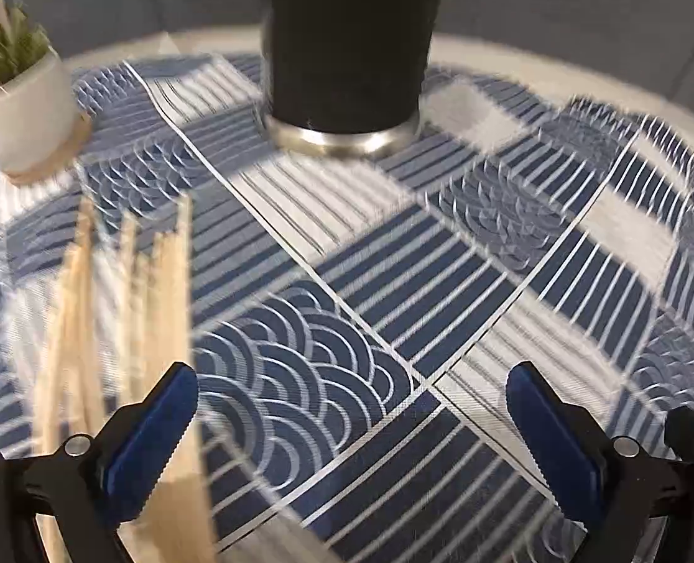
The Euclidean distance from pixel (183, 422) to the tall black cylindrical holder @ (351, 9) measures 19.8 cm.
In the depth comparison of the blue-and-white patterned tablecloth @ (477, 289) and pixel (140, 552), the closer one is pixel (140, 552).
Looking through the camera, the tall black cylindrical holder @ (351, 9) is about 16.1 cm away.
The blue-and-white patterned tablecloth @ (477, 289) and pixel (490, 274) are 1.3 cm apart.
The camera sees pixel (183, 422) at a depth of 9.8 cm.
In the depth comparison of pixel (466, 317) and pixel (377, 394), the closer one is pixel (377, 394).
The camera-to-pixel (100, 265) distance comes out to 17.0 cm.
